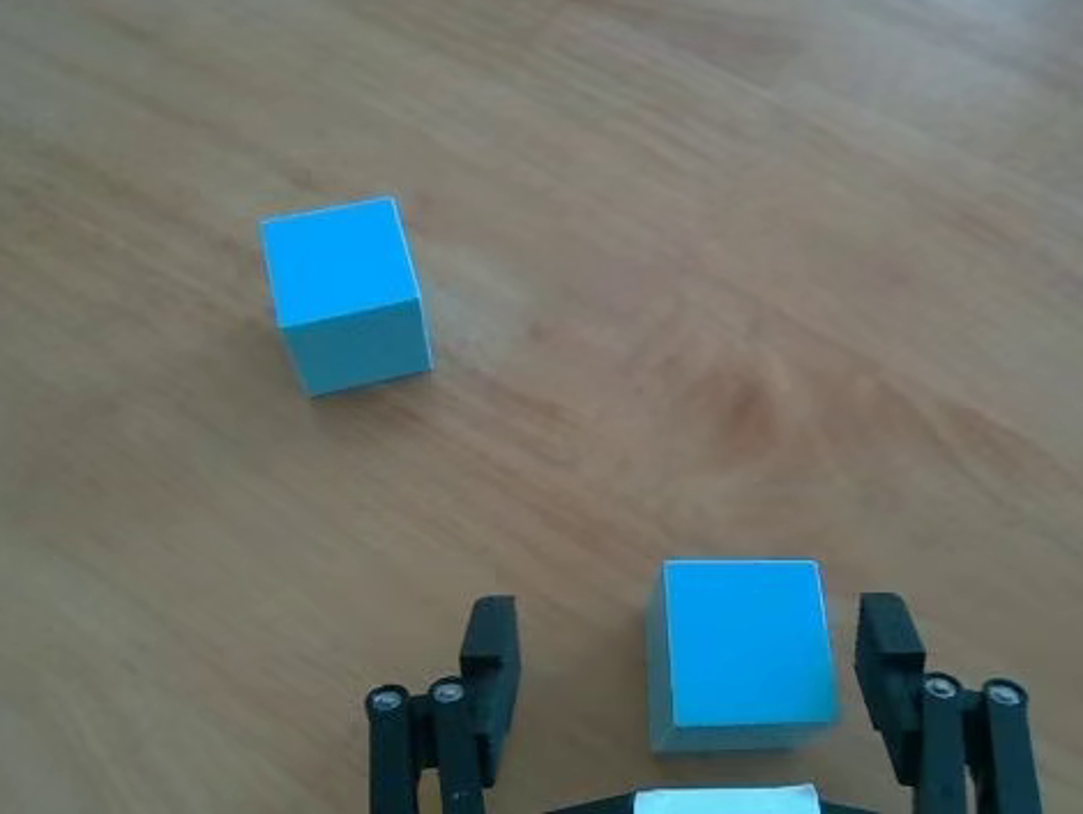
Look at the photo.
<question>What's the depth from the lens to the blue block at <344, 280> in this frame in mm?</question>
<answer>Around 194 millimeters</answer>
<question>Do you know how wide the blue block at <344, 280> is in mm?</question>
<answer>Around 30 millimeters</answer>
